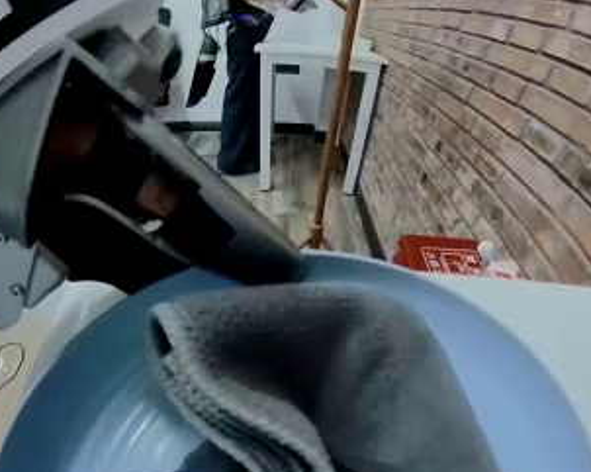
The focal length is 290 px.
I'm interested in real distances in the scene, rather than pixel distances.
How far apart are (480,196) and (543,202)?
19.5 cm

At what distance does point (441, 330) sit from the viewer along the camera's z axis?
147 mm

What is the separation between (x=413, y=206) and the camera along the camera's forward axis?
3.296 ft

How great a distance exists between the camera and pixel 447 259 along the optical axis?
0.557 m

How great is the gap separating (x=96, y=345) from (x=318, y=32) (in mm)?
2334

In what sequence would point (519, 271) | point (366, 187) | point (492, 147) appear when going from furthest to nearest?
point (366, 187) > point (492, 147) > point (519, 271)

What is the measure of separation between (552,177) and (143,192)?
0.615 m

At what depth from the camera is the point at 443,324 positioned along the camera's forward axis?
146mm

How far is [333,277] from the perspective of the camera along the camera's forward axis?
158 mm

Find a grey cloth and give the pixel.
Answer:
[314, 369]

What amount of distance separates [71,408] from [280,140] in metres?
2.374

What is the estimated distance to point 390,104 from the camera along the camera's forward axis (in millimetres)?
1296

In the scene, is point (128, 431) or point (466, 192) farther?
point (466, 192)

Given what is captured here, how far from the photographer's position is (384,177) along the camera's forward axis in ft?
4.310

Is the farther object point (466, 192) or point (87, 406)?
point (466, 192)

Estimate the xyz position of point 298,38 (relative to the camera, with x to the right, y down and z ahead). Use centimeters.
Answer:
(2.2, -137.2, 194.3)

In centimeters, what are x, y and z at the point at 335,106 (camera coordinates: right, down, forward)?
(11.3, -37.2, 84.2)

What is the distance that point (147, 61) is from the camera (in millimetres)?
95
